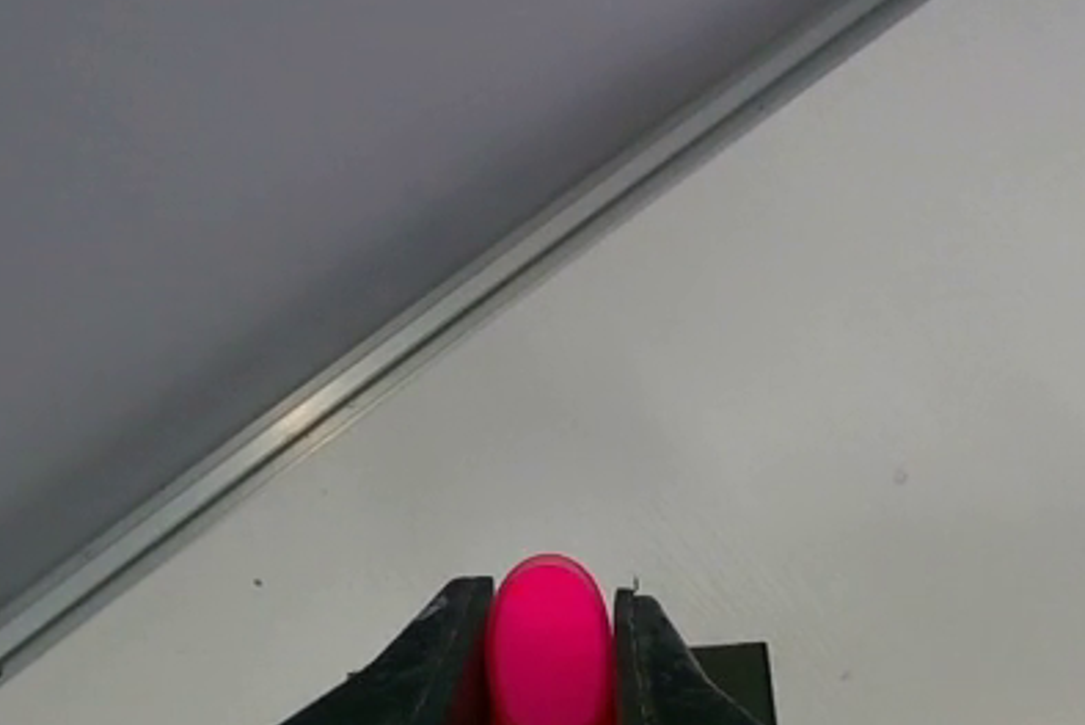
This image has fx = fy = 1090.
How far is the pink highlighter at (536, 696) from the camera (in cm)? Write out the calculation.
Physical size ≈ 1.2 cm
Edge pixels: (491, 696), (615, 696)
Apparent size = 615 − 491 = 124 px
Depth = focal length × physical size ÷ apparent size = 1090 × 1.2 ÷ 124 = 10.5 cm
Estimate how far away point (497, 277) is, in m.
0.456
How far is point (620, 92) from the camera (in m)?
0.467
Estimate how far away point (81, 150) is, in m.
0.298
